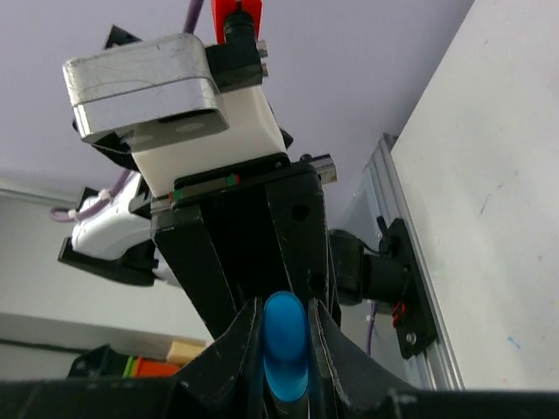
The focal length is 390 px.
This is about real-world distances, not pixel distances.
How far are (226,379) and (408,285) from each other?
48.1cm

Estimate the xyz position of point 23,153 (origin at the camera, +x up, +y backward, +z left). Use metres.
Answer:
(0.108, -0.770, 0.495)

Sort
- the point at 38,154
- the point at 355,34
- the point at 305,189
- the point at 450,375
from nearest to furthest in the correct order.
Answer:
1. the point at 305,189
2. the point at 450,375
3. the point at 355,34
4. the point at 38,154

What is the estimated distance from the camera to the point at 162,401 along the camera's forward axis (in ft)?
0.12

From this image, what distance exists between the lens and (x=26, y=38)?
0.61 metres

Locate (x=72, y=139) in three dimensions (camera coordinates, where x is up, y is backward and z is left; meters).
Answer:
(0.131, -0.747, 0.388)

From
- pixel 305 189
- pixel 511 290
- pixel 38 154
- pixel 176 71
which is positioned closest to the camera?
pixel 176 71

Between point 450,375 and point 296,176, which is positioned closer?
point 296,176

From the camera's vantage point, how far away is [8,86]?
0.67 m

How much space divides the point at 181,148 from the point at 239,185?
0.03m

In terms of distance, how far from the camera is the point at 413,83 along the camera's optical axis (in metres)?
0.65

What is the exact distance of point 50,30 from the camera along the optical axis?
0.60 metres

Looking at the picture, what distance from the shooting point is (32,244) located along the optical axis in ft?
6.49

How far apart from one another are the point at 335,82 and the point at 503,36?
26.5 cm

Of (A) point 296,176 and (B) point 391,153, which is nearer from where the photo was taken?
(A) point 296,176

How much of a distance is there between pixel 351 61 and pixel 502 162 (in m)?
0.31

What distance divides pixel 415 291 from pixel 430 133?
0.766ft

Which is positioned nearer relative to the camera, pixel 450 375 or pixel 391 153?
pixel 450 375

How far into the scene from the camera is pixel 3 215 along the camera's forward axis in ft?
6.60

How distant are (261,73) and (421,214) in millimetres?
465

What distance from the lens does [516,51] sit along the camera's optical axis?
0.42 metres

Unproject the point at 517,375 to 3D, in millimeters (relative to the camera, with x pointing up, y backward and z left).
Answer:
(-146, -333, -210)

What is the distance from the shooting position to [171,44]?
0.12m
